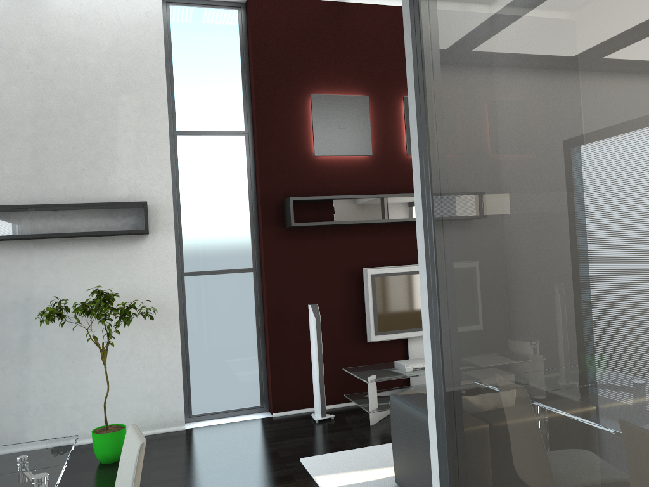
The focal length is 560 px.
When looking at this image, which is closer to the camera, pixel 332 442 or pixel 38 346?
pixel 332 442

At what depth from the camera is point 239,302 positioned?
20.0 ft

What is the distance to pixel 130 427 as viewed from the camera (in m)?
2.51

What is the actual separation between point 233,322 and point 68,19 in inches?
136

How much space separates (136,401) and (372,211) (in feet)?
10.1

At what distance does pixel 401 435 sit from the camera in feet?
12.4

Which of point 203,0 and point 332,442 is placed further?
point 203,0

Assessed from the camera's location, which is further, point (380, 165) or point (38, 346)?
point (380, 165)

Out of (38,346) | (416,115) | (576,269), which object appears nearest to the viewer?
(576,269)

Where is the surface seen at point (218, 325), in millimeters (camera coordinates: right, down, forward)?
(-1130, 879, 6016)

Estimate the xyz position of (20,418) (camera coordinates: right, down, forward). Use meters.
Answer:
(-2.84, 1.64, 5.25)

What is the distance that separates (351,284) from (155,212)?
2.22 meters

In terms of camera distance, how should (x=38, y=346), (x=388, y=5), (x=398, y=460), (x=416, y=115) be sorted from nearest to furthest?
(x=416, y=115), (x=398, y=460), (x=38, y=346), (x=388, y=5)

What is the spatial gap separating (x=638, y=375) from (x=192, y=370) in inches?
213

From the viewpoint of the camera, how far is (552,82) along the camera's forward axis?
3.88 ft

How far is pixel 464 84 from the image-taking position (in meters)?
1.51

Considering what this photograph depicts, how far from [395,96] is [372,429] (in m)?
3.66

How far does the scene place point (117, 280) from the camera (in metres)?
5.54

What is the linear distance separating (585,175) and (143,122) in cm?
523

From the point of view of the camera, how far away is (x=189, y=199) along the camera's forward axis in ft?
19.6

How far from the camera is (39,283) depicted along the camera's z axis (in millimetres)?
5334

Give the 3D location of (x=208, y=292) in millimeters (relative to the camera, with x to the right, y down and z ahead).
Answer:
(-1235, 518, 6000)

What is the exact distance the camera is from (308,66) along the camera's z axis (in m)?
6.18
